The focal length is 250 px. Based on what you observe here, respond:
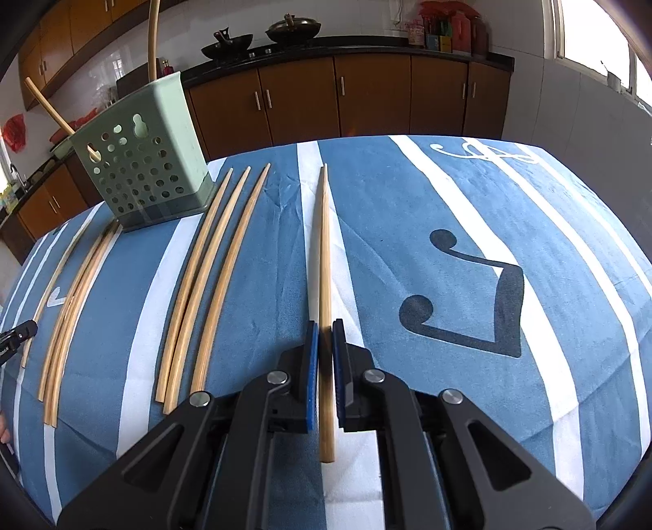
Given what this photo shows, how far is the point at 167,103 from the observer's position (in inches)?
5.78

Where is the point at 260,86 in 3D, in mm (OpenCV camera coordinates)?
(-326, -886, 995)

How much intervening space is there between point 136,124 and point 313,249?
193 mm

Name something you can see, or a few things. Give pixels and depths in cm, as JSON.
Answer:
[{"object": "pale green perforated holder", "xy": [142, 171], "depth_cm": 18.3}]

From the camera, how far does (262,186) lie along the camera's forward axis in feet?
0.811

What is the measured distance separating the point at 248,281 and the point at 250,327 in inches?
1.42

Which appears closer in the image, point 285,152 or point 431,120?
point 285,152

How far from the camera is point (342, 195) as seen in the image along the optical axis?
0.735 ft

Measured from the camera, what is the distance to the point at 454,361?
11.6cm

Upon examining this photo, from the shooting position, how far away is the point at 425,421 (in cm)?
6.1

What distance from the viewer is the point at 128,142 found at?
0.155 metres

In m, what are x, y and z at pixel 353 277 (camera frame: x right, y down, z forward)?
(0.018, 0.008, 0.160)

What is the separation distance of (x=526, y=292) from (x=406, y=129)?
1423 millimetres

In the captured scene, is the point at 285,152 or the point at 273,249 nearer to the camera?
the point at 273,249

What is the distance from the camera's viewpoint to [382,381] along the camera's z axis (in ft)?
0.234

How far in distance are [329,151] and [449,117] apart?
4.549ft

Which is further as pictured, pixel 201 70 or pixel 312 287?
pixel 201 70

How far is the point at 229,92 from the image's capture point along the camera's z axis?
986 mm
